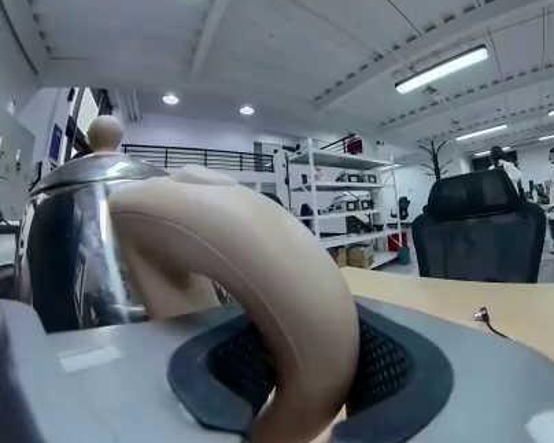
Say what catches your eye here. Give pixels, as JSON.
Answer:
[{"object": "beige curved handle", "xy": [284, 294]}]

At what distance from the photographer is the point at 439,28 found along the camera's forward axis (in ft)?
3.199

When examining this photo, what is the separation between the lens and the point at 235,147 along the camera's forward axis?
23.002 feet

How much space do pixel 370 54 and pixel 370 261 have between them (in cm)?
235.5

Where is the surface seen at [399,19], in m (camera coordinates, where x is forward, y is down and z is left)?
(1.042, -1.650, -0.931)

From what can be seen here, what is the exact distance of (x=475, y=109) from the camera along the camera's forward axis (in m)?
2.143

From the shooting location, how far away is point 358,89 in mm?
1950

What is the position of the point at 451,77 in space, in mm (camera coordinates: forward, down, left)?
(1628, -1773, -2098)

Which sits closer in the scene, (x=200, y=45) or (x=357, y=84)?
(x=200, y=45)

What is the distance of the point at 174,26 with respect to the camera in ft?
3.981

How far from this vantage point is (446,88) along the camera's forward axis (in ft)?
6.162

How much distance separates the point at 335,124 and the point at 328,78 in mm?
943

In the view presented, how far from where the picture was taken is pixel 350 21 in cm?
116.4

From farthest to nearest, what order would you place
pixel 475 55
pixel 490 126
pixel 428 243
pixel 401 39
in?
pixel 490 126, pixel 401 39, pixel 475 55, pixel 428 243

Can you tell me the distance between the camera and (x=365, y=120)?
3.054 meters

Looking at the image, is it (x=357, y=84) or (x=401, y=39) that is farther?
(x=357, y=84)

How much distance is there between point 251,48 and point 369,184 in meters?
2.050

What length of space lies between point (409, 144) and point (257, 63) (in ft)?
10.801
